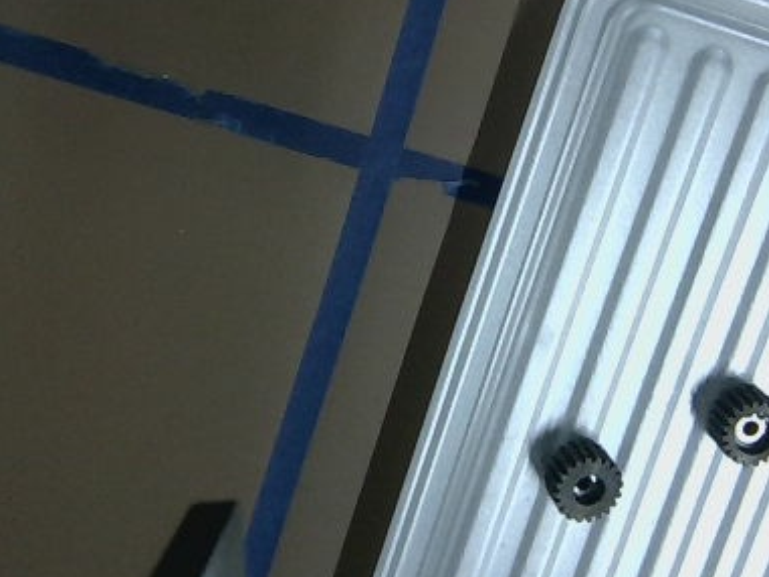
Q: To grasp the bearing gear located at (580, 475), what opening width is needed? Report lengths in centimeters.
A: 2.1 cm.
